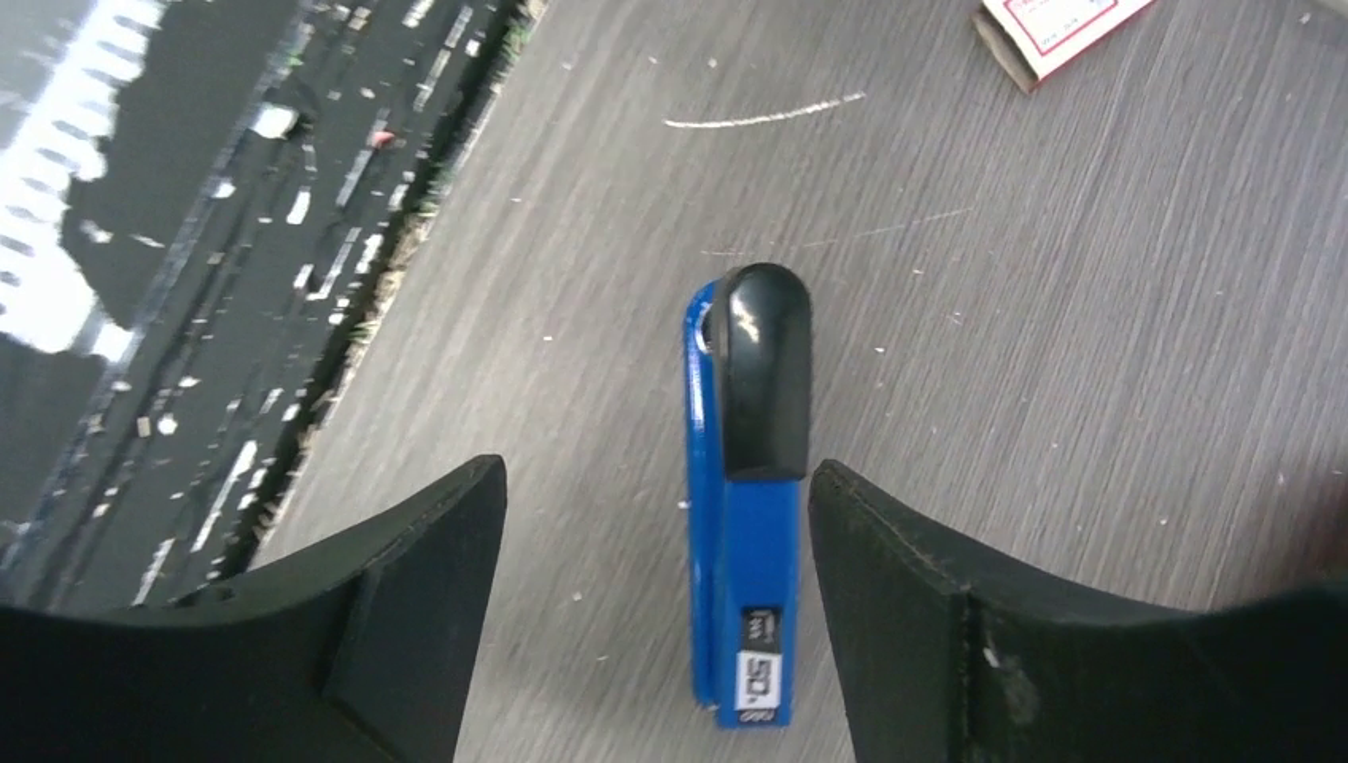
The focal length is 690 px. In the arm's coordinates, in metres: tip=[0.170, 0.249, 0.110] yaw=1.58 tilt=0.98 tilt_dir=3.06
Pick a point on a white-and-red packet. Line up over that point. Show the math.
White-and-red packet: pixel (1051, 40)
Going straight down, the gripper lands at: (620, 466)
Gap right in the image ≈ 0.167 m
Gap up in the image ≈ 0.164 m
Image right, in the arm's axes = (cos(yaw), sin(yaw)) = (cos(1.58), sin(1.58)) = (-0.009, 1.000)
Image up, in the arm's axes = (-sin(yaw), cos(yaw)) = (-1.000, -0.009)
Move = gap right * image right + gap up * image up = 0.167 * (-0.009, 1.000) + 0.164 * (-1.000, -0.009) = (-0.166, 0.166) m
Target = tip + move = (0.170, 0.249) + (-0.166, 0.166) = (0.004, 0.415) m
Length of the move = sqrt((-0.166)^2 + 0.166^2) = 0.235 m
Lined up before moving (within 0.02 m)? 0.235 >= 0.02, so no
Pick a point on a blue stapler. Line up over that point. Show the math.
Blue stapler: pixel (746, 321)
Going straight down, the gripper lands at: (620, 466)
Gap right in the image ≈ 0.030 m
Gap up in the image ≈ 0.042 m
Image right, in the arm's axes = (cos(yaw), sin(yaw)) = (cos(1.58), sin(1.58)) = (-0.009, 1.000)
Image up, in the arm's axes = (-sin(yaw), cos(yaw)) = (-1.000, -0.009)
Move = gap right * image right + gap up * image up = 0.030 * (-0.009, 1.000) + 0.042 * (-1.000, -0.009) = (-0.042, 0.030) m
Target = tip + move = (0.170, 0.249) + (-0.042, 0.030) = (0.128, 0.279) m
Length of the move = sqrt((-0.042)^2 + 0.030^2) = 0.052 m
Lined up before moving (within 0.02 m)? 0.052 >= 0.02, so no
